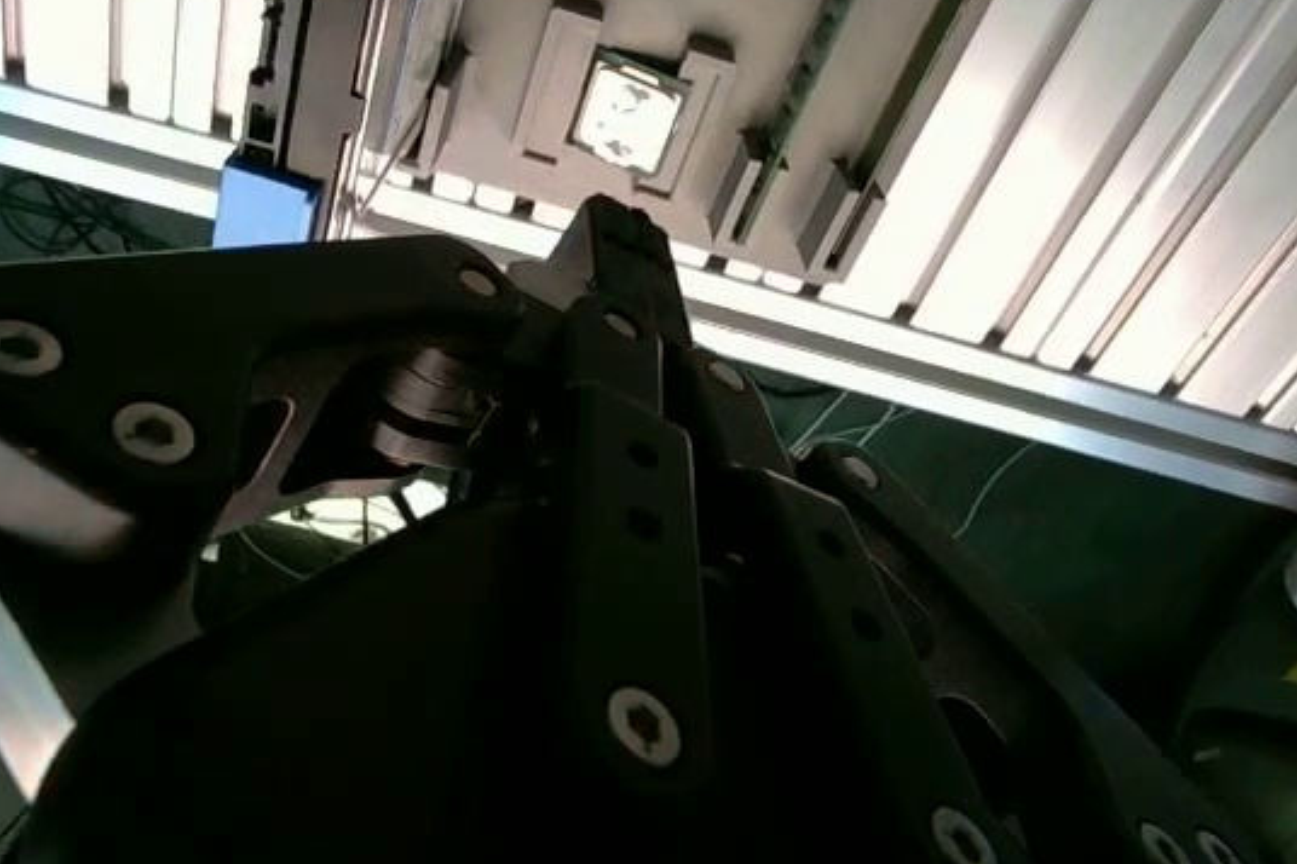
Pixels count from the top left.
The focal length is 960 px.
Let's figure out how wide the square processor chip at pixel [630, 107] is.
The square processor chip at pixel [630, 107]: about 3.3 centimetres.
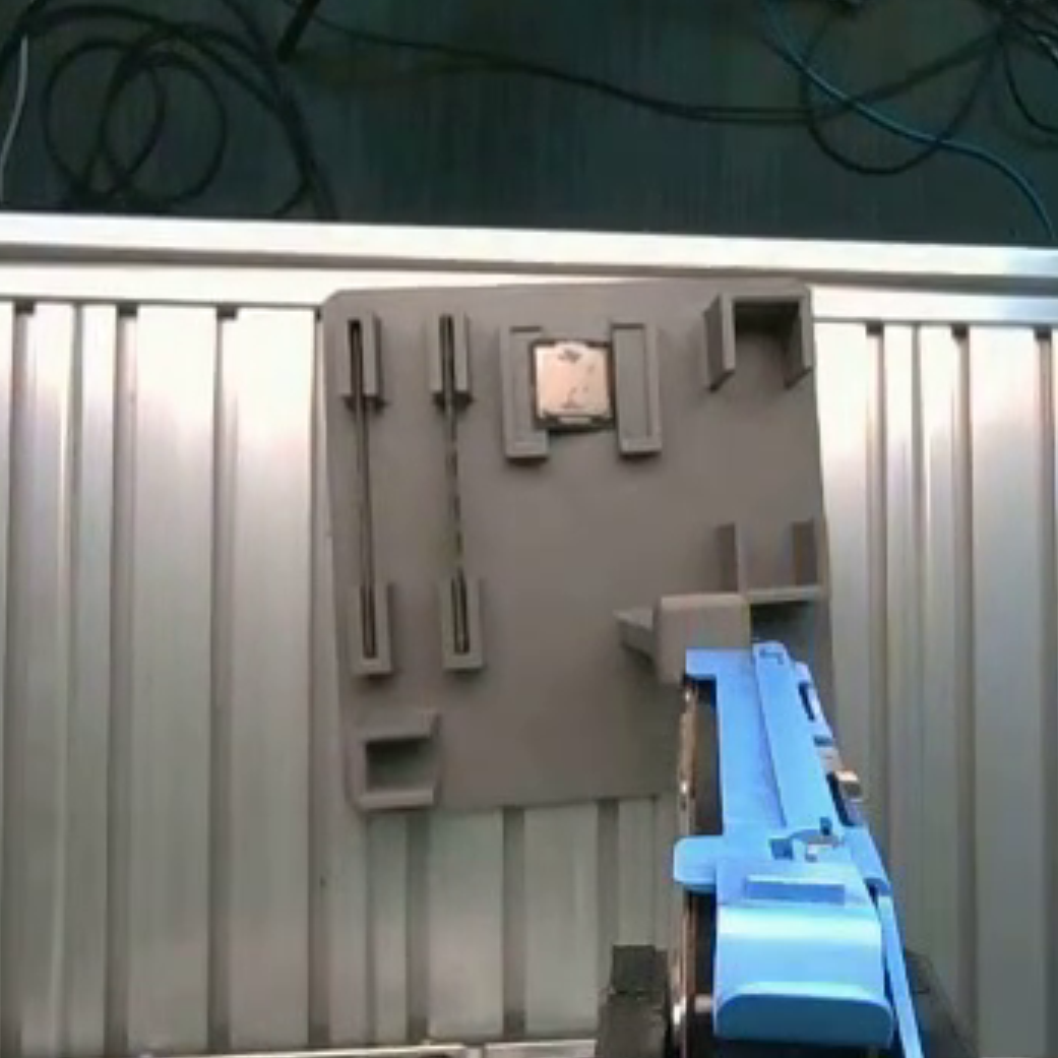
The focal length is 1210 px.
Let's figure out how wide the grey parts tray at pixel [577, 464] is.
The grey parts tray at pixel [577, 464]: about 20.1 centimetres.
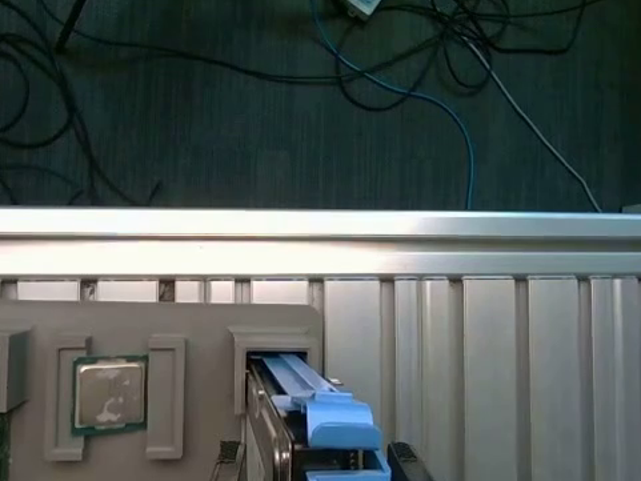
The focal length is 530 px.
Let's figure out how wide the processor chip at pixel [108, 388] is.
The processor chip at pixel [108, 388]: about 3.3 centimetres.
